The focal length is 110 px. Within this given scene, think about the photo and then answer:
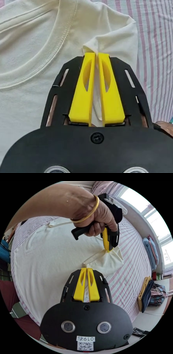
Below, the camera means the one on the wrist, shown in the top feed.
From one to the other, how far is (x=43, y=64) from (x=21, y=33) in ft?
0.19

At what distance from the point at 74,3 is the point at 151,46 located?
0.28m

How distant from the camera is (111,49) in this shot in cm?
20.9

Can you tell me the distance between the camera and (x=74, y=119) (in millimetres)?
72

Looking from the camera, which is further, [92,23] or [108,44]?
[108,44]

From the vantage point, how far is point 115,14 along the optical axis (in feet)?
0.58

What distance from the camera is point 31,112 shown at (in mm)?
190

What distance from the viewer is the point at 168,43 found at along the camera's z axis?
348mm

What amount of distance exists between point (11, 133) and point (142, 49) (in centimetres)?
38.6

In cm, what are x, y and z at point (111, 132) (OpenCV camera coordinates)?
(1.3, 2.6, 5.8)

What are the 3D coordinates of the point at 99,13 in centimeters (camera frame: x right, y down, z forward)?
(2.2, -12.4, 16.0)

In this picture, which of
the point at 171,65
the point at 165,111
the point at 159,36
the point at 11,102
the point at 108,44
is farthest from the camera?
the point at 165,111

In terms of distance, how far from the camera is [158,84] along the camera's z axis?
39.3cm

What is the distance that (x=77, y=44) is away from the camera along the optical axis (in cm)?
17.9

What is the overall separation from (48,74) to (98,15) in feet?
0.44

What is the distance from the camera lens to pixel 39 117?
20.1 cm

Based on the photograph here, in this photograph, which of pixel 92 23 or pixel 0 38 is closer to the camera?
pixel 0 38

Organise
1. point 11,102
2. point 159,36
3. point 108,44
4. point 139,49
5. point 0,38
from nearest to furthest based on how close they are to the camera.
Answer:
point 0,38 → point 11,102 → point 108,44 → point 139,49 → point 159,36

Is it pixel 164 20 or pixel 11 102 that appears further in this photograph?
pixel 164 20

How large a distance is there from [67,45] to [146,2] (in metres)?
0.28

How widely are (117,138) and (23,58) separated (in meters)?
0.16

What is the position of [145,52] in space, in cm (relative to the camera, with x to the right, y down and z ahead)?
(18.2, -9.6, 29.4)

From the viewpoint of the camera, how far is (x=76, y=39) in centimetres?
17.4
